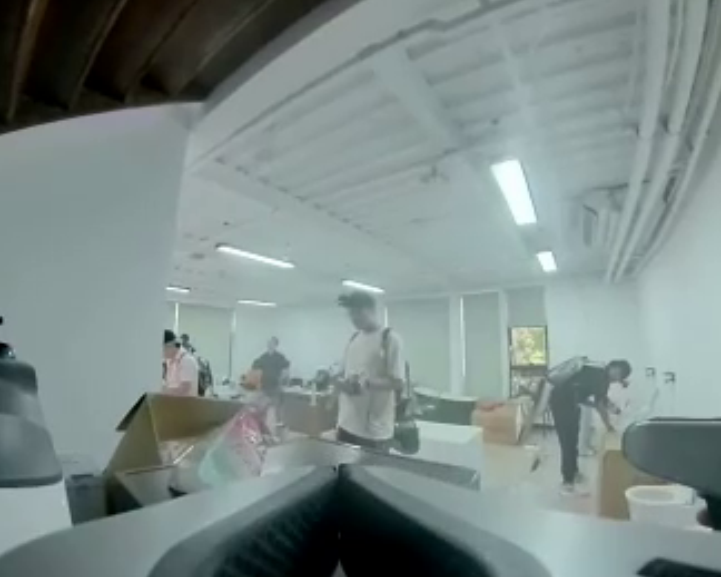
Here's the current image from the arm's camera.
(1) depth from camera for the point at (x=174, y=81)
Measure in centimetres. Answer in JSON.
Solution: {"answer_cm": 144.5}
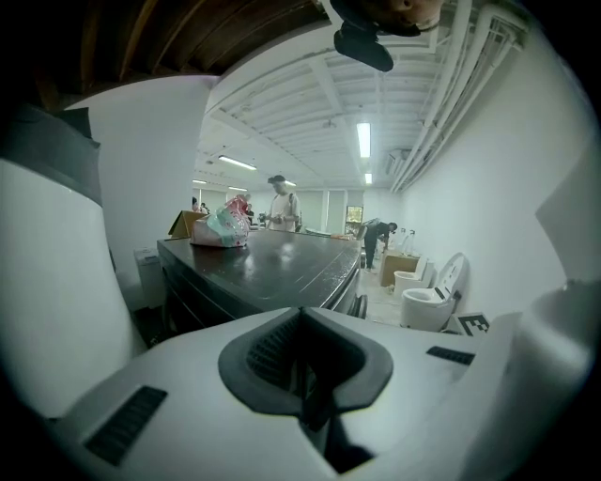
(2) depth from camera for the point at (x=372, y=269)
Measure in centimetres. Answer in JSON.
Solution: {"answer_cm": 344.8}
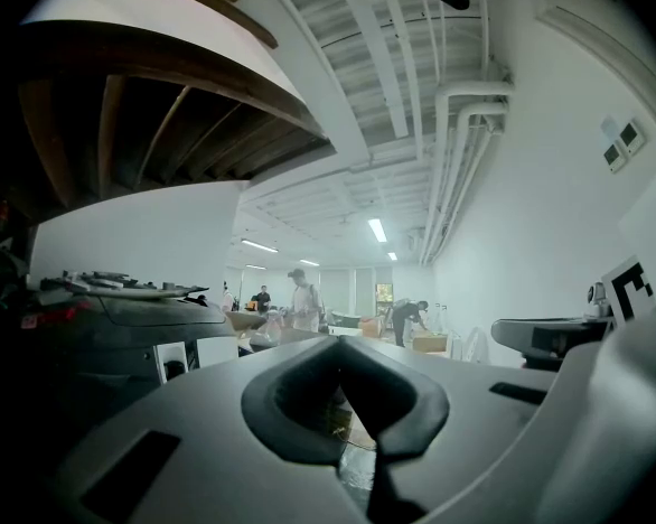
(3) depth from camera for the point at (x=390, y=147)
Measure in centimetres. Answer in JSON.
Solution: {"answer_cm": 132.1}
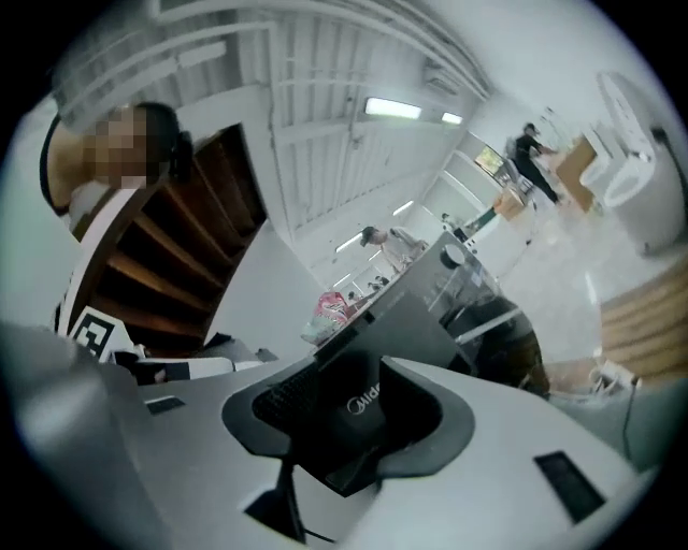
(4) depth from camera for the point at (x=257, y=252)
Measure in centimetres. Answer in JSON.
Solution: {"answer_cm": 190.6}
